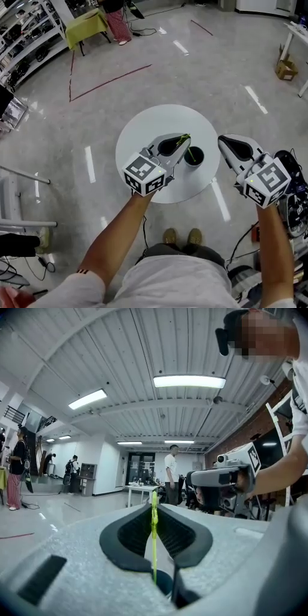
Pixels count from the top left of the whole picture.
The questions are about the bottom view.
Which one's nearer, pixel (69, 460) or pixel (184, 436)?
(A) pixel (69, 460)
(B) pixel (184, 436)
A
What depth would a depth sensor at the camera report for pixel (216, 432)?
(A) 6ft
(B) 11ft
B
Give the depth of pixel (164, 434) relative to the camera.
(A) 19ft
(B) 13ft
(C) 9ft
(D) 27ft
B
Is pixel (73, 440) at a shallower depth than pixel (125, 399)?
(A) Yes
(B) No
B
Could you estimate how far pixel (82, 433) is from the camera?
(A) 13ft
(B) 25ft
A
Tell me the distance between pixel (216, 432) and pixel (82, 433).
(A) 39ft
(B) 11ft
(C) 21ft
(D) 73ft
C
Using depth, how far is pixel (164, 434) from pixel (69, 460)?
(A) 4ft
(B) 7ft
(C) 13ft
C
